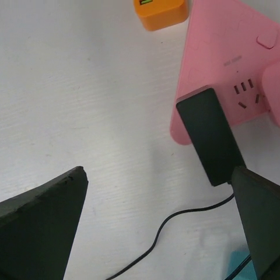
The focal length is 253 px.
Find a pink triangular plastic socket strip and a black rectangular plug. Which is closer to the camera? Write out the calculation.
Pink triangular plastic socket strip: at (217, 52), depth: about 21.0 cm
Black rectangular plug: at (212, 134), depth: about 18.2 cm
Comparison: 18.2 < 21.0
Answer: black rectangular plug
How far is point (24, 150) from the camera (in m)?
0.301
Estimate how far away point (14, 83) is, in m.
0.300
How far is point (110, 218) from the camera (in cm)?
28.1
